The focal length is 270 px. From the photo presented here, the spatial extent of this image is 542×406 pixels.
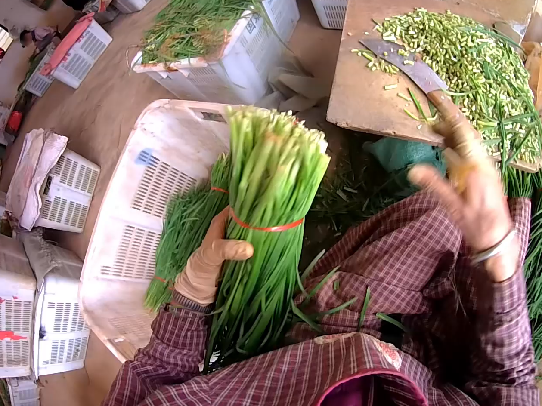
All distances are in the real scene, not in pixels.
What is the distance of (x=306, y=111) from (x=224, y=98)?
0.978 feet

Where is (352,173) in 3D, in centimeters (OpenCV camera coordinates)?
(24.4, -8.8, 76.4)

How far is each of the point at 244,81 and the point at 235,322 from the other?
716 millimetres

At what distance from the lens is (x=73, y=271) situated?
2.978ft

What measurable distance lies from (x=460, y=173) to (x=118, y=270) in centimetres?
85.9

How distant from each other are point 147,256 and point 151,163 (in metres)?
0.313

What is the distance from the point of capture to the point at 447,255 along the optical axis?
0.313 meters

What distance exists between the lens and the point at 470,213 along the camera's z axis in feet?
0.633

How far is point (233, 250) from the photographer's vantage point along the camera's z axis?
11.00 inches

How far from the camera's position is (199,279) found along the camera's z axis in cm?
32.2

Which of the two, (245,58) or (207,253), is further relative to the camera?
(245,58)

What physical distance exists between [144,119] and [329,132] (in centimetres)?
58.4

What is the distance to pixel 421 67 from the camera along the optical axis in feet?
1.251

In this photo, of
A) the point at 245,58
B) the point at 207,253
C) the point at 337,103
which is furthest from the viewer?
the point at 245,58

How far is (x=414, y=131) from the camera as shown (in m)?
0.375

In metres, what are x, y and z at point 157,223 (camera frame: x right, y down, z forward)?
(-0.377, 0.069, 0.827)

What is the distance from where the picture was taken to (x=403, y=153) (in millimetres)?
497

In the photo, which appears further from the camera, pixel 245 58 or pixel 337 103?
pixel 245 58

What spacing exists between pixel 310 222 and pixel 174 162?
1.616ft

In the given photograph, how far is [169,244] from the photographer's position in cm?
83.9

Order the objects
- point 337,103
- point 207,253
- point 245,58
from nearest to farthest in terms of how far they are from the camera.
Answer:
1. point 207,253
2. point 337,103
3. point 245,58

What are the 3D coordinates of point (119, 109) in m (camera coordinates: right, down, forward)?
(-0.946, -0.577, 1.388)
